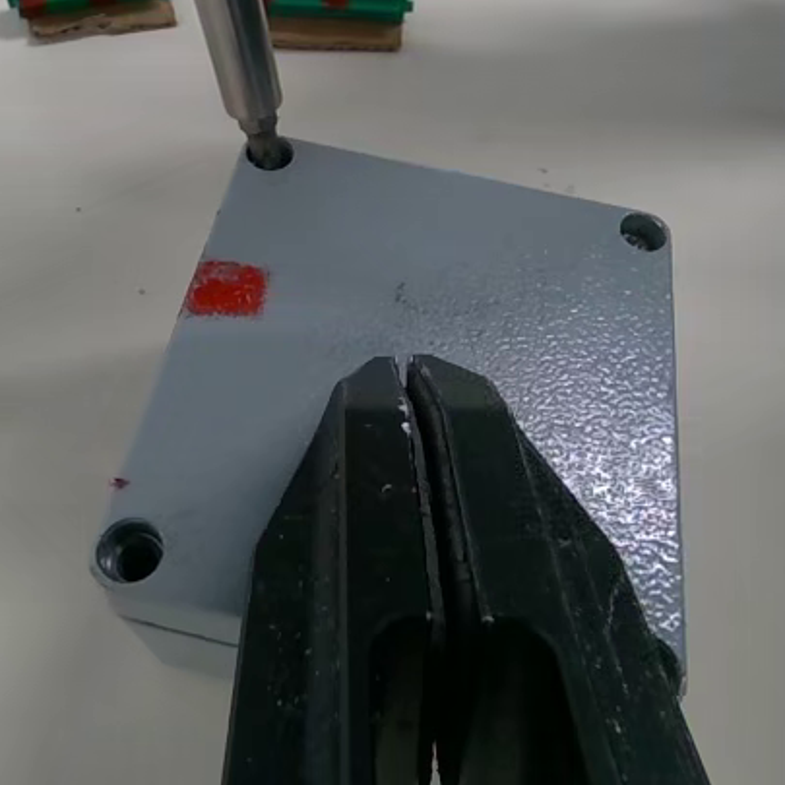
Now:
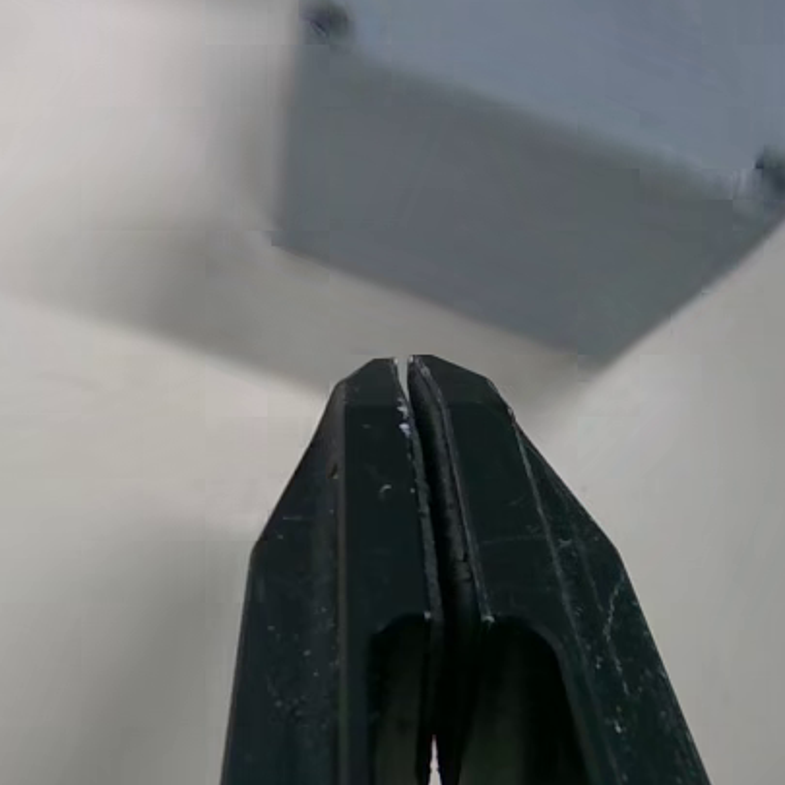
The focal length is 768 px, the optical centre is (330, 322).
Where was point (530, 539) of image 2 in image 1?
on the gripper
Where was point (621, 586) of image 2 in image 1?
on the gripper
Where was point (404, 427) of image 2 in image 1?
on the gripper
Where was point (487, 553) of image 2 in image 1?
on the gripper
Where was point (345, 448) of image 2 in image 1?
on the gripper
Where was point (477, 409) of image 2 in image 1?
on the gripper
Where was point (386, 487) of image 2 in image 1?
on the gripper
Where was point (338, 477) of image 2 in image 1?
on the gripper
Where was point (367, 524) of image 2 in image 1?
on the gripper
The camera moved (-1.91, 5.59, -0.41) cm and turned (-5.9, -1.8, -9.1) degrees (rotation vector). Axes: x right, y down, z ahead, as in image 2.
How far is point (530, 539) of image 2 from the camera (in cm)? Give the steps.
Same point in image 1: it moves with the camera, so can't triangulate
Estimated depth ≈ 6.2 cm
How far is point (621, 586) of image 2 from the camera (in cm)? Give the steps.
Same point in image 1: it moves with the camera, so can't triangulate
Estimated depth ≈ 6.1 cm
